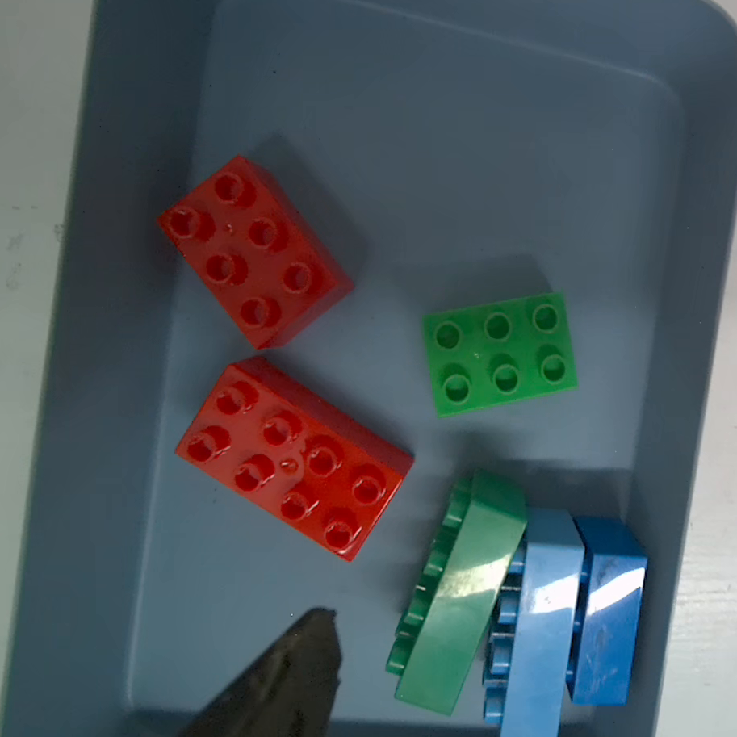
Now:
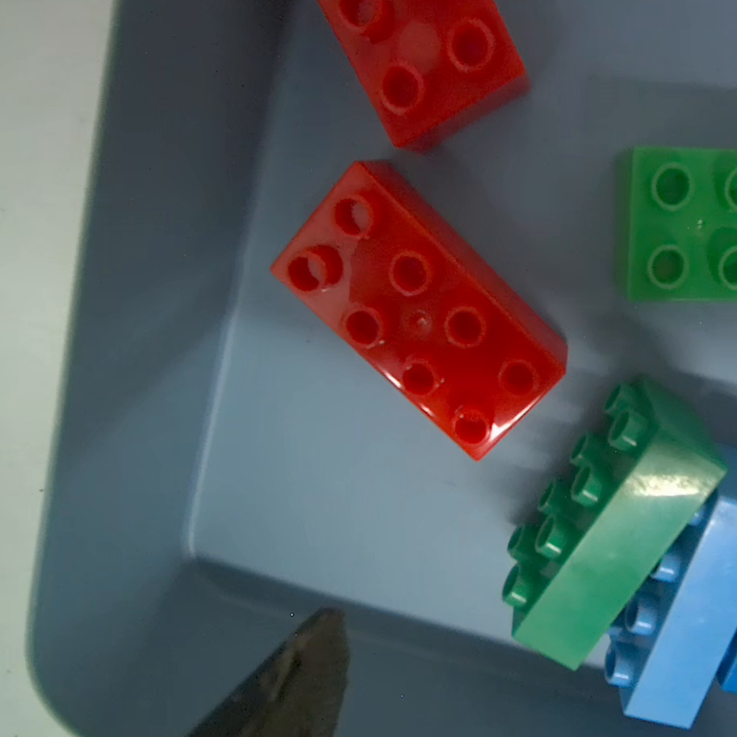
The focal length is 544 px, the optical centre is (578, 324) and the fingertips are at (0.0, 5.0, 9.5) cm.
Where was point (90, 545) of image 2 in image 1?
[44, 701]
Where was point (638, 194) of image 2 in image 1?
[427, 345]
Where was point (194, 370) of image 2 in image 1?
[125, 541]
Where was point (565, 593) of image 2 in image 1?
[428, 649]
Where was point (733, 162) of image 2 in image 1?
[487, 312]
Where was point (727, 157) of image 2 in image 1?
[484, 309]
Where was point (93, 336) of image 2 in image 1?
[44, 527]
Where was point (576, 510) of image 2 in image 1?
[428, 581]
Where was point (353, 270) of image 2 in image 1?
[235, 439]
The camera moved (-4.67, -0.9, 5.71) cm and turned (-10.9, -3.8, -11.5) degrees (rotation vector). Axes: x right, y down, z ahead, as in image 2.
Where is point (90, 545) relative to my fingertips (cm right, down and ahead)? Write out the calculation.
Match in image 1: (44, 701)
Lens distortion: small, but non-square pixels can throw off triangulation
Estimated depth: about 12.3 cm
Right of the camera: about -11.0 cm
Down from the camera: about 4.7 cm
Offset = (right, down, depth) - fingertips = (-11.0, 4.7, 12.3) - (0.0, 5.0, 9.5) = (-11.0, -0.3, 2.8) cm
Would the fingertips close on that exact spot? no
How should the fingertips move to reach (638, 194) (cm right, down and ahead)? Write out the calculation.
Match in image 1: (427, 345)
Lens distortion: small
With the camera's turn undone = (427, 345) rotated by (10.9, 3.8, 11.5) degrees = (472, 215)
Shift in x = 472 - 638 = -166 px
Pixels from centre = 472 - 578 = -106 px
Depth = (focal length * move right - pixels from centre * move ahead) / shift = (544 * (-4.67) - (-106) * 5.71) / (-166) = (-2540.48 - (-605.26)) / (-166) = -1935.22 / (-166) = 11.7 cm
Right of the camera: about 1.3 cm
Down from the camera: about -2.6 cm
Offset = (right, down, depth) - fingertips = (1.3, -2.6, 11.7) - (0.0, 5.0, 9.5) = (1.3, -7.6, 2.2) cm
Would the fingertips close on that exact spot? no
